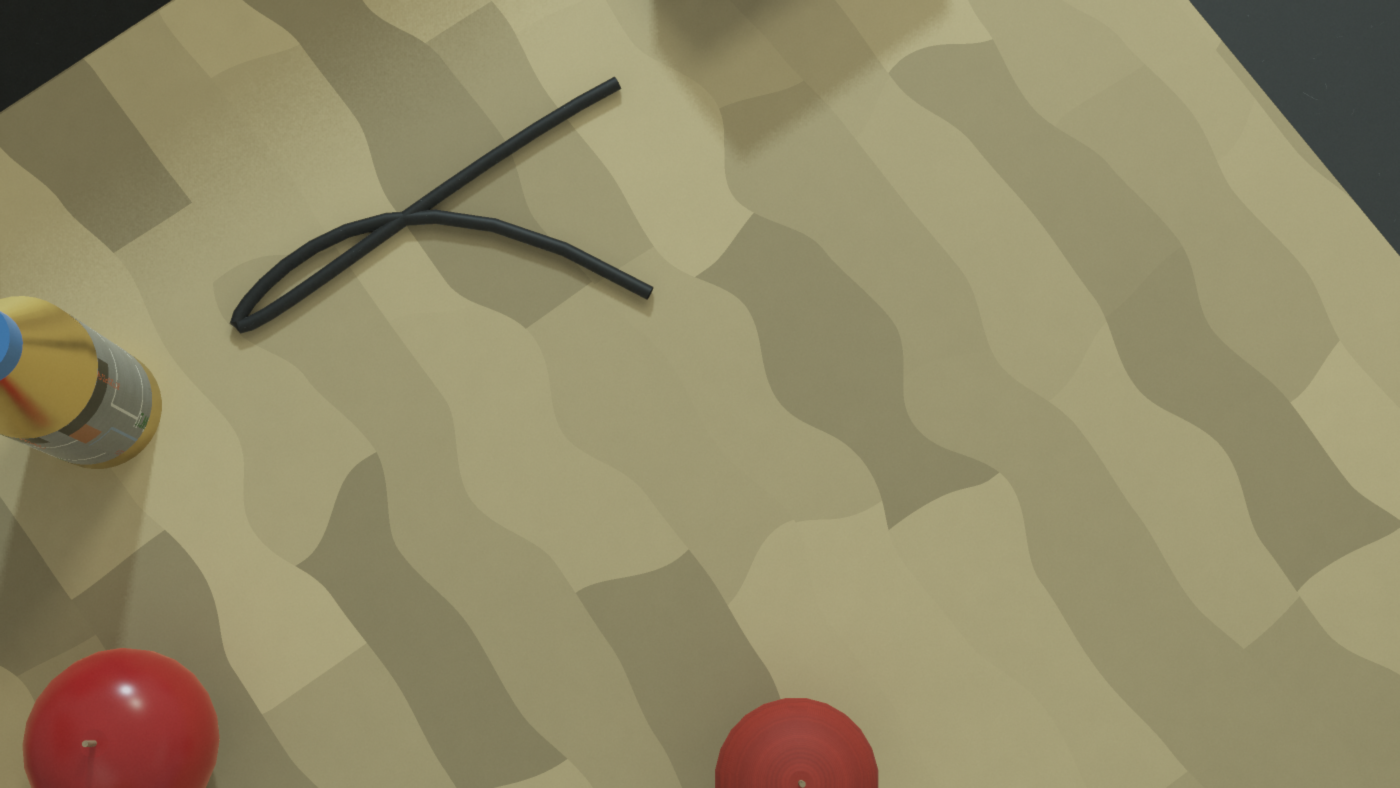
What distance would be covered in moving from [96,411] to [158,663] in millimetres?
109

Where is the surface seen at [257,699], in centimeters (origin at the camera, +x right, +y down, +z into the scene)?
(-19.9, 13.7, 77.5)

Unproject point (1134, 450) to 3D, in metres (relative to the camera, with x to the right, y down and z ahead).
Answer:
(0.201, 0.026, 0.798)

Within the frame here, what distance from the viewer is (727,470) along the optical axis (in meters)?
0.796

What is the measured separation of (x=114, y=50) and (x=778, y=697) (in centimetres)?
44.2

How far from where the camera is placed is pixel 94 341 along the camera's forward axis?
71.8cm

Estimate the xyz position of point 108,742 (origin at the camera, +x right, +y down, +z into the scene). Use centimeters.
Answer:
(-24.0, 14.1, 70.0)

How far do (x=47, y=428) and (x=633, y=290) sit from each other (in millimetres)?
264

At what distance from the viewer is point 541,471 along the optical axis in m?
0.795

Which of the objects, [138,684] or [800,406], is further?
[800,406]

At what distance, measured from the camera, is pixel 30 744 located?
0.710 m

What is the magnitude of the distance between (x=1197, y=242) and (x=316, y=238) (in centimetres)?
41.5

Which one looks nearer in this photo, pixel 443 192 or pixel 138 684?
pixel 138 684

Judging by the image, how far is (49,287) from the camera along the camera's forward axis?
2.659 ft

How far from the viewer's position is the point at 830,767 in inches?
27.94

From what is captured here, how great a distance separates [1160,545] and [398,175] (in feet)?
1.297

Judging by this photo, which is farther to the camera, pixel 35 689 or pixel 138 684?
pixel 35 689

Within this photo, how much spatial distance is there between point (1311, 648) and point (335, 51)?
0.535 m

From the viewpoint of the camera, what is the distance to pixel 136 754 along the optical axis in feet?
2.302

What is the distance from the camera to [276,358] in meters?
0.805

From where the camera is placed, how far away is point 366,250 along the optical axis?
0.809 m
